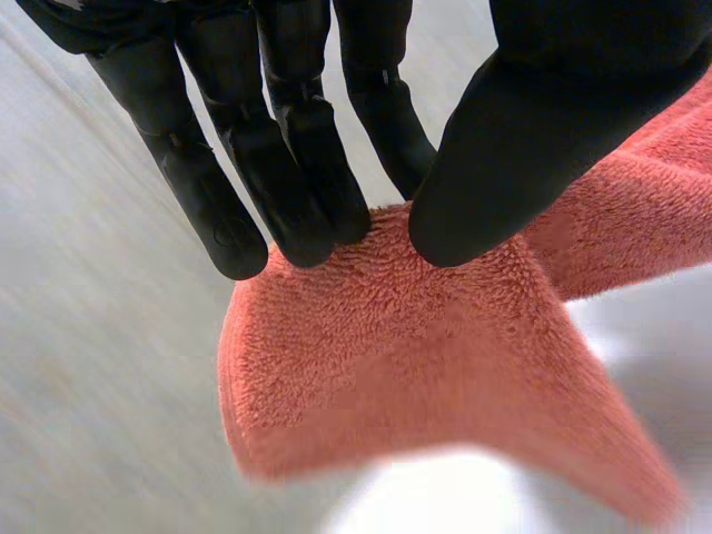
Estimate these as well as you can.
**Camera distance of the spot at (533, 510), in mm?**
Roughly 357 millimetres.

**Which is nearer in depth, the spot at (1, 200) or the spot at (365, 189)?**
The spot at (1, 200).

**Does the spot at (318, 490) appear closer to the camera than the spot at (31, 450) in this picture?**
No.

**camera to the spot at (200, 503) distance pls
(in mm)**
Roughly 562 millimetres.

